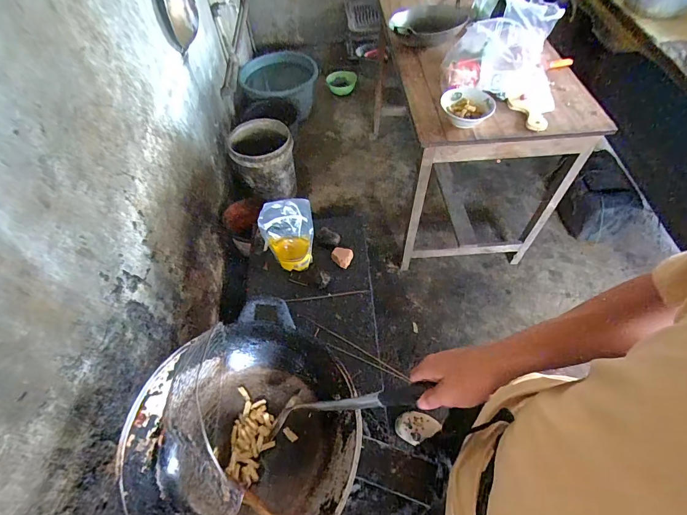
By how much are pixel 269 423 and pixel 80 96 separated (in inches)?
33.98

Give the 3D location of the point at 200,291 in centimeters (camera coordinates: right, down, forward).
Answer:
(-56.8, 13.6, 145.2)

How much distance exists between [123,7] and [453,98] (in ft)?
3.360

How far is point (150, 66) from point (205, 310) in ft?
2.900

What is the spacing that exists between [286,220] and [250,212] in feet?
2.889

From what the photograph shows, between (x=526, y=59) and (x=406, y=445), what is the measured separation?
1.207m

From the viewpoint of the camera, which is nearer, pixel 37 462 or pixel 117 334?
pixel 37 462

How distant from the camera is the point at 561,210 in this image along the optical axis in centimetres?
177.9

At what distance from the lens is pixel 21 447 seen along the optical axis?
612mm

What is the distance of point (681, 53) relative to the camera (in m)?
1.367

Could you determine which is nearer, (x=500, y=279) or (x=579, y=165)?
(x=579, y=165)

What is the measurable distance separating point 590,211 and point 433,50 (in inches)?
43.44

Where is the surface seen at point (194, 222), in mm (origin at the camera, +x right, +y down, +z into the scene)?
(-600, -142, 1465)

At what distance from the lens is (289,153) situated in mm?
1831

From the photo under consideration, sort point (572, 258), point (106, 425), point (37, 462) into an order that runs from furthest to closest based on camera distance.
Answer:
1. point (572, 258)
2. point (106, 425)
3. point (37, 462)

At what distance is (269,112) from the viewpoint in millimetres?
2469

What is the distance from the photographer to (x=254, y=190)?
1.951 meters

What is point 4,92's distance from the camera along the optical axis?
644mm

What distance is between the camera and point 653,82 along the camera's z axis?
1.302m

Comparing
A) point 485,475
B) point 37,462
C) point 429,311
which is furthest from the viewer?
point 429,311

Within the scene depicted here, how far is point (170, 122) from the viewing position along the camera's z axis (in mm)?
1323

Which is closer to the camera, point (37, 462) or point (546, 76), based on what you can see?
point (37, 462)

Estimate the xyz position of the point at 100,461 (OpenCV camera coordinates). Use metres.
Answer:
(-0.522, 0.438, 0.784)
